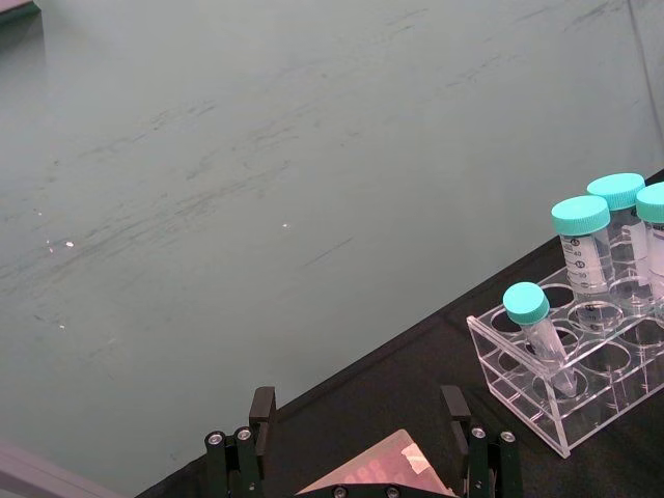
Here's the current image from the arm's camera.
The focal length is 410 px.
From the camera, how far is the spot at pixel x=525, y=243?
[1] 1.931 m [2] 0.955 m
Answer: 2
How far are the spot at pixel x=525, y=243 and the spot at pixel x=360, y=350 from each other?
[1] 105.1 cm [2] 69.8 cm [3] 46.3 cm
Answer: 3
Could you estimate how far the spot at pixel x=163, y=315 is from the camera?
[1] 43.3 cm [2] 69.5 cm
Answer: 2
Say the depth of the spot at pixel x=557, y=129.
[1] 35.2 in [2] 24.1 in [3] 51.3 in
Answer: 1
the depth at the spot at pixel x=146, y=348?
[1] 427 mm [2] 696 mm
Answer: 2
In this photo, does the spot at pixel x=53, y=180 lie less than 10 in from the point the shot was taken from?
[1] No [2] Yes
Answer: 1
